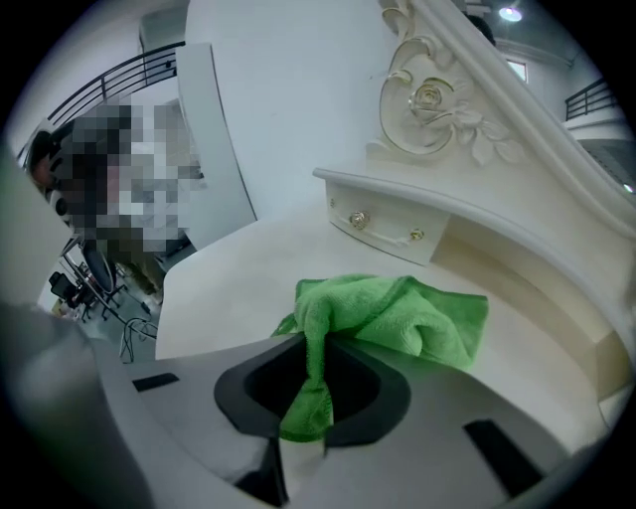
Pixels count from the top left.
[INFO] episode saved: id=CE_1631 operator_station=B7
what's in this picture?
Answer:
A fisheye view from a gripper holding a green cloth over a white dressing table with carved decoration, with a pixelated area in the room behind.
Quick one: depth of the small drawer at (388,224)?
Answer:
Roughly 6.3 inches
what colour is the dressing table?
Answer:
It's white.
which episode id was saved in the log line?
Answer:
CE_1631
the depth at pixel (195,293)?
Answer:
Roughly 6.8 inches
